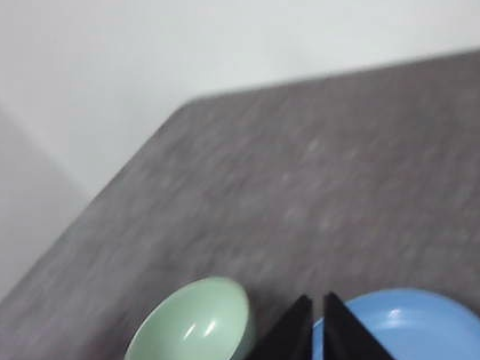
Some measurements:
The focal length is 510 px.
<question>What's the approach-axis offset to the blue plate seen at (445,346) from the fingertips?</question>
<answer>0.251 meters</answer>
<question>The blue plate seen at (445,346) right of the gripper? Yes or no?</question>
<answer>yes</answer>
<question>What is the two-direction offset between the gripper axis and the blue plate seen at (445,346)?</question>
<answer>0.108 meters to the right and 0.208 meters down</answer>
